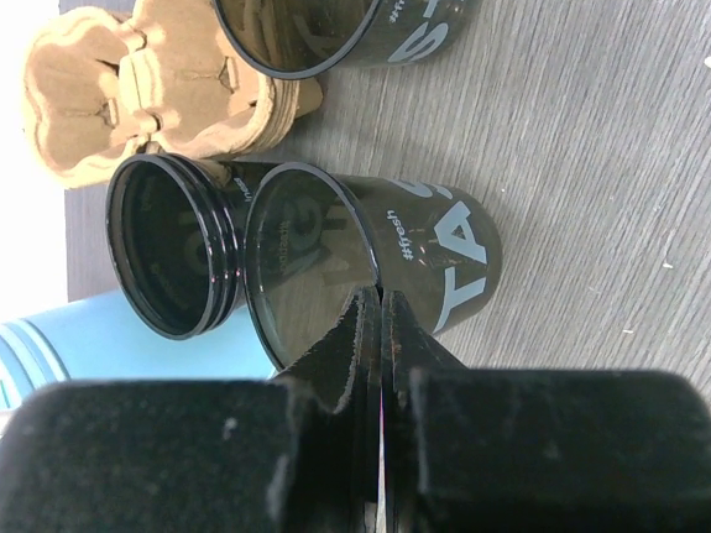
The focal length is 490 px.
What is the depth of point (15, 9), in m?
0.441
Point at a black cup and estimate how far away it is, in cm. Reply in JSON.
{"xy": [288, 14], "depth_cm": 23.0}
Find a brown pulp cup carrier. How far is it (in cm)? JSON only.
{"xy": [121, 87], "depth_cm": 28.5}
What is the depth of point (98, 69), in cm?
32.9
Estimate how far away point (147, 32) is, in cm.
27.6
